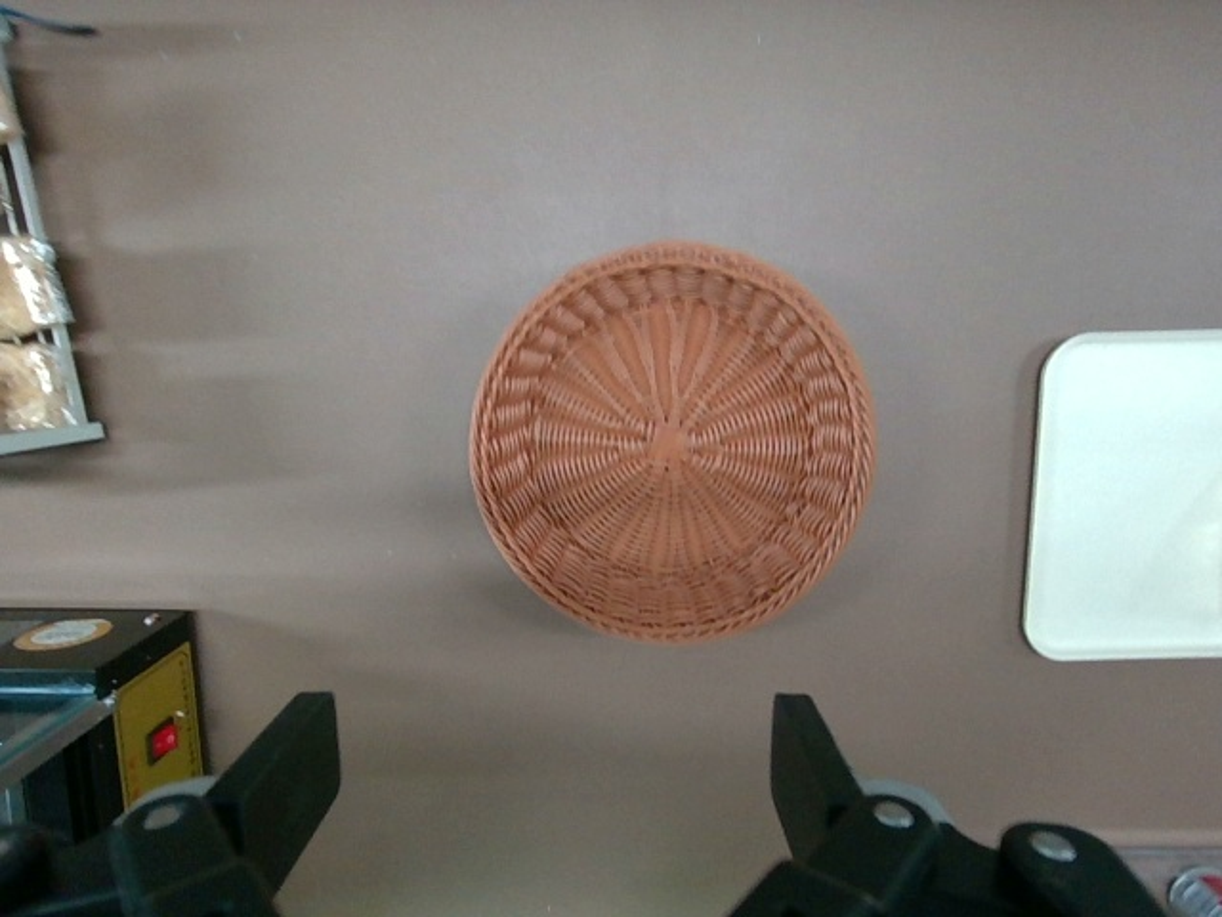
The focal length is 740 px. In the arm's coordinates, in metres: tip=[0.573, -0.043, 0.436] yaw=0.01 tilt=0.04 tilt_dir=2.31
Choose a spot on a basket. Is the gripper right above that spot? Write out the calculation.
Basket: at (673, 425)
Spot straight below the gripper: (611, 460)
Offset right in the picture ≈ 0.048 m
Offset up in the picture ≈ 0.028 m
Picture right, in the arm's axes = (cos(yaw), sin(yaw)) = (cos(0.01), sin(0.01)) = (1.000, 0.010)
Picture up, in the arm's axes = (-sin(yaw), cos(yaw)) = (-0.010, 1.000)
Move = offset right × picture right + offset up × picture up = 0.048 × (1.000, 0.010) + 0.028 × (-0.010, 1.000) = (0.048, 0.028) m
Target = tip + move = (0.573, -0.043) + (0.048, 0.028) = (0.621, -0.015) m
Length of the move = √(0.048² + 0.028²) = 0.056 m
Lined up (within 0.02 m)? 0.056 ≥ 0.02, so no
